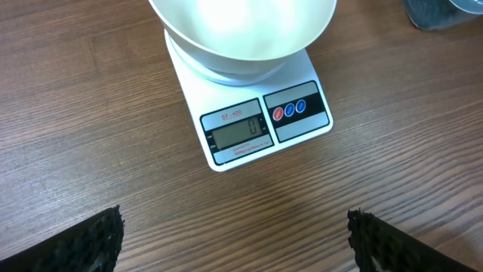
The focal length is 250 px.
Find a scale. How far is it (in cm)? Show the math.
Position in the image: (260, 112)
Endpoints: (187, 103), (309, 61)
Apparent span = √((309 - 187)² + (103 - 61)²) = 129 px
Real span ≈ 14.9 cm
Depth = focal length × real span / apparent span = 250 × 14.9 / 129 = 28.9 cm
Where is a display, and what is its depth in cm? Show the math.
Position in the image: (237, 132)
Endpoints: (215, 140), (259, 124)
Apparent span = √((259 - 215)² + (140 - 124)²) = 47 px
Real span ≈ 5.0 cm
Depth = focal length × real span / apparent span = 250 × 5.0 / 47 = 26.6 cm
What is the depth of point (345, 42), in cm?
32.8
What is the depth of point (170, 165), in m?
0.261
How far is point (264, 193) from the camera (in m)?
0.272
